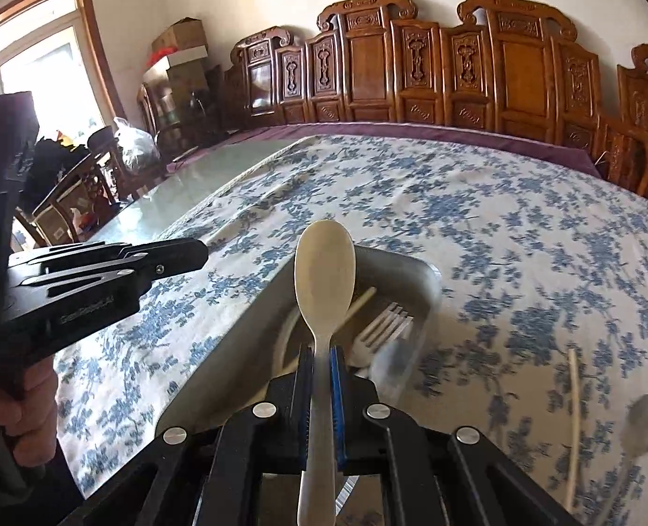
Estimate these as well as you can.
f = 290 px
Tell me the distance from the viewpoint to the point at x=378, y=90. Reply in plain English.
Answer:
Along the camera's viewing axis, the point at x=378, y=90 is 115.2 centimeters out.
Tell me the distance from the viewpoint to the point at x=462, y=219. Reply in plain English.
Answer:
Along the camera's viewing axis, the point at x=462, y=219 is 32.6 centimeters out.
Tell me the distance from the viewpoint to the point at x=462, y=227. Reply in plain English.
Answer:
Along the camera's viewing axis, the point at x=462, y=227 is 31.3 centimeters out.
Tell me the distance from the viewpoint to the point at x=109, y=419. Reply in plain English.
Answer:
Along the camera's viewing axis, the point at x=109, y=419 is 19.3 centimeters out.
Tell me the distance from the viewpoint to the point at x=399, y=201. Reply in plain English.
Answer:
Along the camera's viewing axis, the point at x=399, y=201 is 38.3 centimeters out.
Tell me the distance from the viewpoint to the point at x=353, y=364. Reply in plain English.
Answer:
Along the camera's viewing axis, the point at x=353, y=364 is 20.1 centimeters out.
